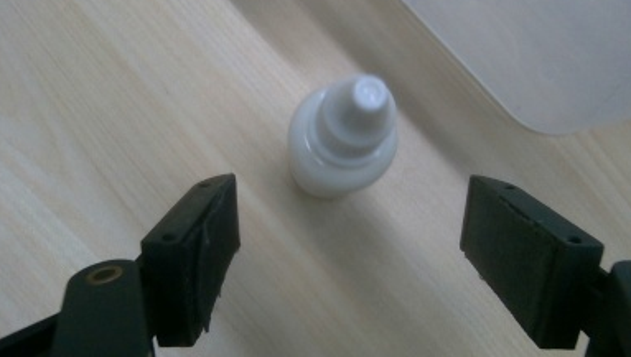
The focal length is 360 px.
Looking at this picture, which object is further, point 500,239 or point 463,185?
point 463,185

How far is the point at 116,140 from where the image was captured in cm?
14.1

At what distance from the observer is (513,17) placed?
15.8 centimetres

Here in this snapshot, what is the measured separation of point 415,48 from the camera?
0.154 m

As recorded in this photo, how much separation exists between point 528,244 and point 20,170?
173 mm

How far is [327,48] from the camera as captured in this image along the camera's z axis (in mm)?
151

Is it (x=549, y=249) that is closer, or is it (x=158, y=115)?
(x=549, y=249)

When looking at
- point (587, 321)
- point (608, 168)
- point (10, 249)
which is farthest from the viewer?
point (608, 168)

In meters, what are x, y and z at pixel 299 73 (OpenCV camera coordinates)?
(-0.007, -0.044, 0.149)

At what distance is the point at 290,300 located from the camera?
0.466 ft

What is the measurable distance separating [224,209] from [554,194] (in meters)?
0.141

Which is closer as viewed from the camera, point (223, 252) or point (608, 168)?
point (223, 252)

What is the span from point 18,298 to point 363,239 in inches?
5.24

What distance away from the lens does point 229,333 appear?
0.139 m

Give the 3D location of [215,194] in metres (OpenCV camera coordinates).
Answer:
(-0.024, 0.004, 0.086)

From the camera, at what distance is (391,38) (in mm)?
153

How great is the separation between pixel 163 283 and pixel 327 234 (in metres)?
0.085

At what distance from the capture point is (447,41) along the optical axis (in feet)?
0.508

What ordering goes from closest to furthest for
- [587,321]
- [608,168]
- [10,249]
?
[587,321] → [10,249] → [608,168]

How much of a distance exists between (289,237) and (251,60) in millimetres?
75

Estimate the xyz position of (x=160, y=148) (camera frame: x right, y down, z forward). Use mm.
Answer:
(-62, -12, 142)

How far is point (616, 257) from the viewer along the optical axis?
0.153 metres

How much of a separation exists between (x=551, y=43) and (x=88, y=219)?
0.210m
